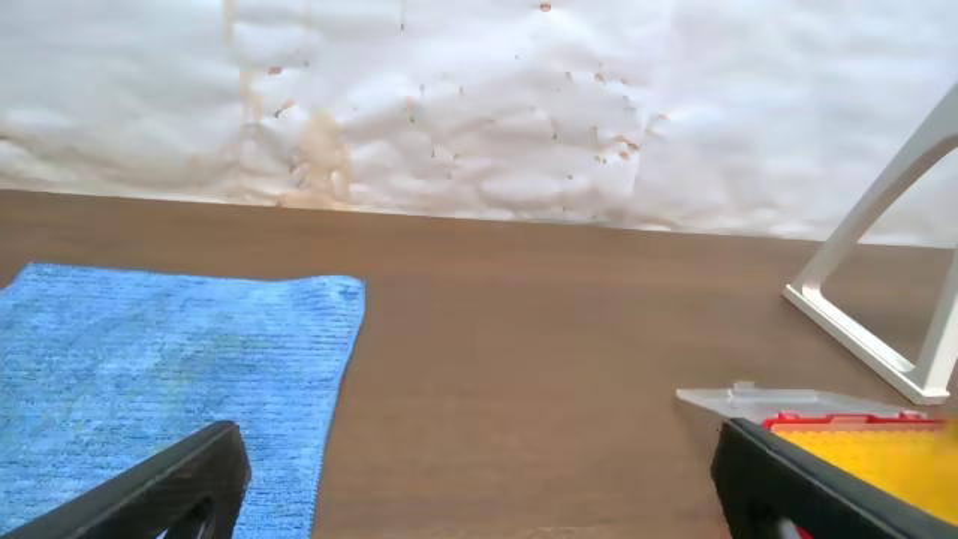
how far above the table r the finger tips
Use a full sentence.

The fingertips are 0.174 meters off the table.

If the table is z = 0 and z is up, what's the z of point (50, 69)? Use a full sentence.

Point (50, 69) is 0.136 meters above the table.

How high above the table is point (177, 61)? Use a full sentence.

Relative to the table, the height of point (177, 61) is 0.155 meters.

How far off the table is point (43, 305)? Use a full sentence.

Relative to the table, the height of point (43, 305) is 0.000 meters.

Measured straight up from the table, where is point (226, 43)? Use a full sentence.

Point (226, 43) is 0.178 meters above the table.

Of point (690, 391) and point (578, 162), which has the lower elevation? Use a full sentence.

Of point (690, 391) and point (578, 162), point (690, 391) is lower.

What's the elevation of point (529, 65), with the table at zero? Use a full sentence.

Relative to the table, the height of point (529, 65) is 0.183 meters.

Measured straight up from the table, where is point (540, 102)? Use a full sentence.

Measured up from the table, point (540, 102) is at 0.144 meters.

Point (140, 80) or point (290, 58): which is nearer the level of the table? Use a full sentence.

Of point (140, 80) and point (290, 58), point (140, 80) is lower.

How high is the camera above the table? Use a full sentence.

The camera is 0.254 meters above the table.

